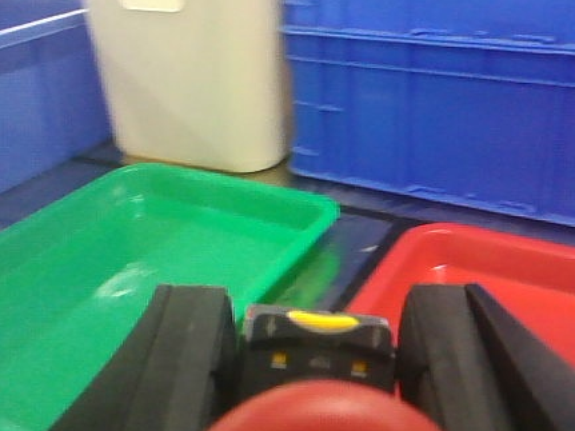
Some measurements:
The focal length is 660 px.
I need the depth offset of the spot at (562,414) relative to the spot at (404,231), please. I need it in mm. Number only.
-535

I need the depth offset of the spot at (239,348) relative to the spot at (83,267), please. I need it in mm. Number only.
-480

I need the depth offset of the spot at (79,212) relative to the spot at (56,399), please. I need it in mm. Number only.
198

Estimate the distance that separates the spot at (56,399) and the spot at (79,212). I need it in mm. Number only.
238

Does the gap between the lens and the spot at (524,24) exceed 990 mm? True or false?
False.

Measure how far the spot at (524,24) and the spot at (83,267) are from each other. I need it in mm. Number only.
432

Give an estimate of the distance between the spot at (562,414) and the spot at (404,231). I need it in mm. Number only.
541

